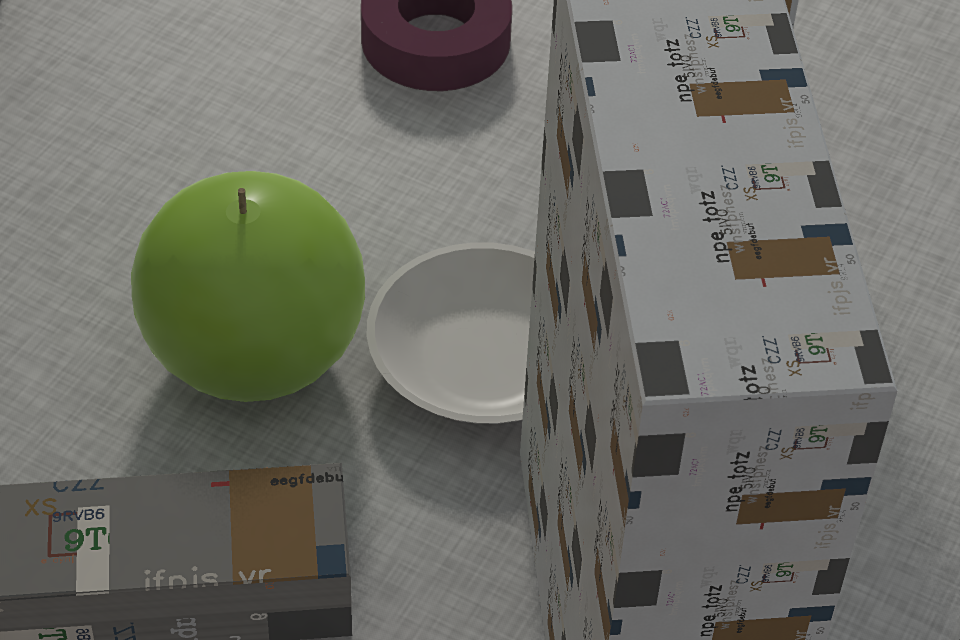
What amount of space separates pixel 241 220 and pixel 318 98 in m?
0.161

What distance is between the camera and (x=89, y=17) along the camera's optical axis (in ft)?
2.949

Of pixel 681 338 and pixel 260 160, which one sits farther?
pixel 260 160

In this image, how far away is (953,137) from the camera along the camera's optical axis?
2.846ft

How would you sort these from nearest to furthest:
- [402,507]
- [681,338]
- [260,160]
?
[681,338]
[402,507]
[260,160]

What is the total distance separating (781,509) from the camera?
51.6 cm

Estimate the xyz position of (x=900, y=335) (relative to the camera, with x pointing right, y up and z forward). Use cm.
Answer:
(15.7, -0.6, 79.7)

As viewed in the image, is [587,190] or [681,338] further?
[587,190]

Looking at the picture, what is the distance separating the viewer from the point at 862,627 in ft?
2.336

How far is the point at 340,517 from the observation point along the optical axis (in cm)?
69.0

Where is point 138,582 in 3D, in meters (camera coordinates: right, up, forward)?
(-0.107, -0.083, 0.672)

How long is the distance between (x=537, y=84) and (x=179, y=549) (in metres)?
0.289

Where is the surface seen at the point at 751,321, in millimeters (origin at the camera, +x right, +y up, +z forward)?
(63, 0, 496)

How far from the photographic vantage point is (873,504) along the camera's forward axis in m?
0.746

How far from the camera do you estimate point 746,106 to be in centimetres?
54.4

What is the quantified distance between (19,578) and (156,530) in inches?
1.78

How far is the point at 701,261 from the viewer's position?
0.508 meters

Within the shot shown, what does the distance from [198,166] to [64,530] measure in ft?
0.675

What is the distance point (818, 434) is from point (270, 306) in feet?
0.876

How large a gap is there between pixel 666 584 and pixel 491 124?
36.1 centimetres

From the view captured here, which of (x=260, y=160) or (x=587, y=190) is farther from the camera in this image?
(x=260, y=160)

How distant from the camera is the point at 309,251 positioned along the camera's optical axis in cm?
72.2

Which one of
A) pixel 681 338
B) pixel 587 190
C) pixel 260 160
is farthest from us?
pixel 260 160
